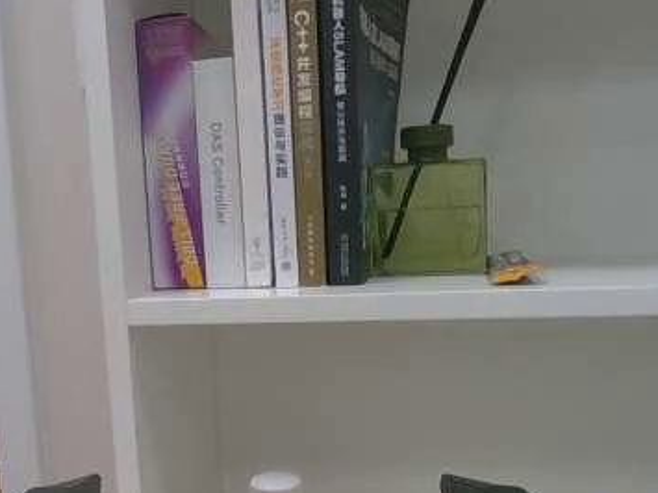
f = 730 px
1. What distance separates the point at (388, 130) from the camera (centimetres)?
67.2
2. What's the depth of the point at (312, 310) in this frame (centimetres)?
49.1
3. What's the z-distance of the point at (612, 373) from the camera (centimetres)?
71.5
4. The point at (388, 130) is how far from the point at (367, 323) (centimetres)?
18.8
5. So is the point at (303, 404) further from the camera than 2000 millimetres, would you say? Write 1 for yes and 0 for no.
0
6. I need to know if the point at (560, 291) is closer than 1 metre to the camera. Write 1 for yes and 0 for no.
1
